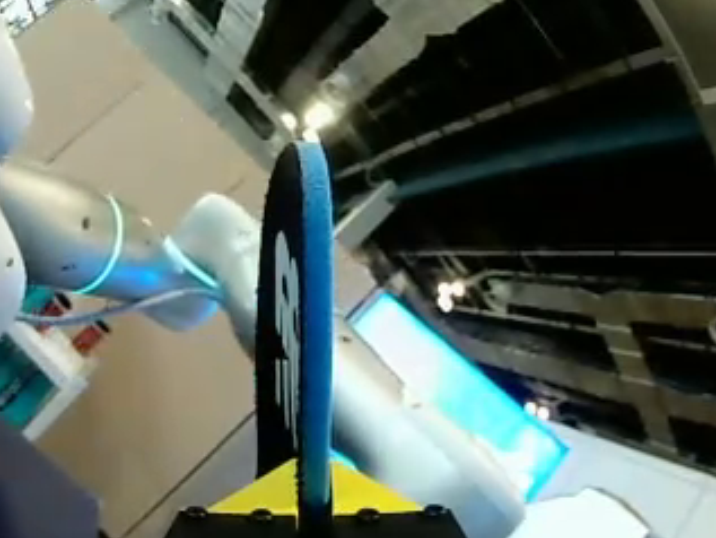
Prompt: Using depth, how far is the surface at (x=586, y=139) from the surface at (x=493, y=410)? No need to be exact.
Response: roughly 4.0 m

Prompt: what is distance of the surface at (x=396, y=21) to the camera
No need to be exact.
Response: roughly 5.1 m

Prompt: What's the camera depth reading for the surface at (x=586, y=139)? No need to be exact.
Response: roughly 4.7 m

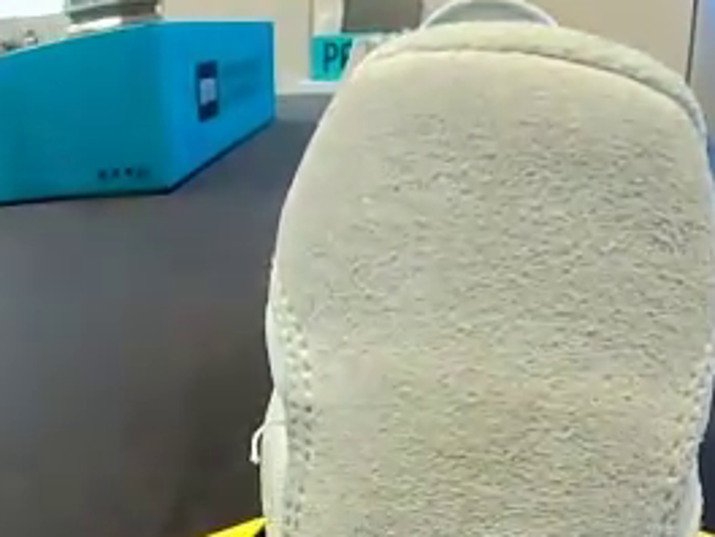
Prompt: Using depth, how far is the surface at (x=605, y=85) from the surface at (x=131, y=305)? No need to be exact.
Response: roughly 0.3 m

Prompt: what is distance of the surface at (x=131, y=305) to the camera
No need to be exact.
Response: roughly 0.3 m

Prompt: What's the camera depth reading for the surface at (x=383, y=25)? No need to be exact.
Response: roughly 1.8 m

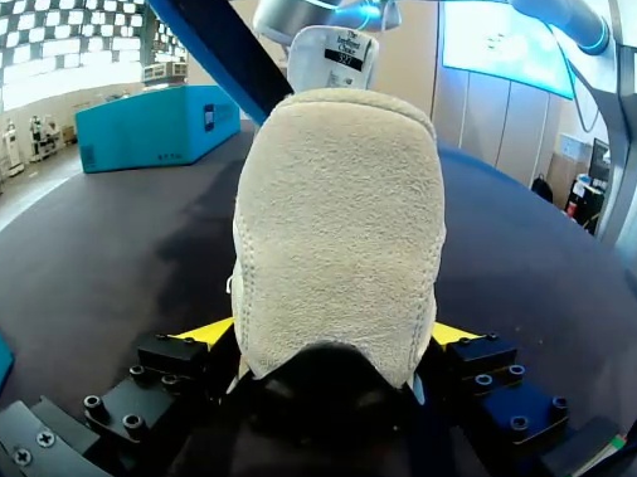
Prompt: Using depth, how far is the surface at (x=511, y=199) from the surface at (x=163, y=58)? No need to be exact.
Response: roughly 5.7 m

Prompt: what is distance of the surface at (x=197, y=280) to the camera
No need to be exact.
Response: roughly 0.2 m

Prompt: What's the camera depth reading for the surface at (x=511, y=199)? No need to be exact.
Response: roughly 0.3 m

